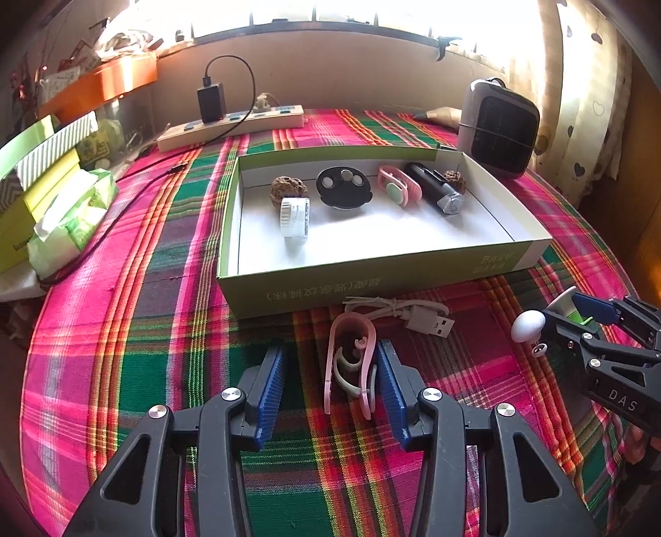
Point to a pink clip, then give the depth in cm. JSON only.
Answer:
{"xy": [351, 364], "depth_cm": 12.0}

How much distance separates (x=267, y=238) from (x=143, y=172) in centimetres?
29.0

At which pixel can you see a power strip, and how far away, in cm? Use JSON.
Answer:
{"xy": [229, 120], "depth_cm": 33.0}

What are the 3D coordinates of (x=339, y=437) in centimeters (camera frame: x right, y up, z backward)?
(0.4, -7.2, -10.2)

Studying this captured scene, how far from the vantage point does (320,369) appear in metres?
0.123

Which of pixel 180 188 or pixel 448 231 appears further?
pixel 180 188

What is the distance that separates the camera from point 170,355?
0.397 feet

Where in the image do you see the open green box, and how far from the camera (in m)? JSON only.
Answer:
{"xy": [372, 273], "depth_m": 0.127}

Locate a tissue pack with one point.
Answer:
(70, 219)

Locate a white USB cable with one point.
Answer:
(413, 314)

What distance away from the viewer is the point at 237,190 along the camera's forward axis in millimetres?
187

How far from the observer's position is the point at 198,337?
0.130 m

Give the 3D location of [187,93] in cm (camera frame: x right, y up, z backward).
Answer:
(-32.5, 42.6, -39.2)

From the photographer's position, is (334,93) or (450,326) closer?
(450,326)

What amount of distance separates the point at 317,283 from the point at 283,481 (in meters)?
0.097

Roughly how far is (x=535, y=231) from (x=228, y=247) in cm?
23.7

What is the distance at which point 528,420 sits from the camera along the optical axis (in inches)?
3.86

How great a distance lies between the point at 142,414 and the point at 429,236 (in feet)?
0.756

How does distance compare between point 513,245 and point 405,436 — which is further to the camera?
point 513,245

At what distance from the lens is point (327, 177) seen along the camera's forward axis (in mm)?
198

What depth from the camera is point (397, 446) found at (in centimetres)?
9.8

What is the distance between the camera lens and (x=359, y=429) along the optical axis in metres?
0.104
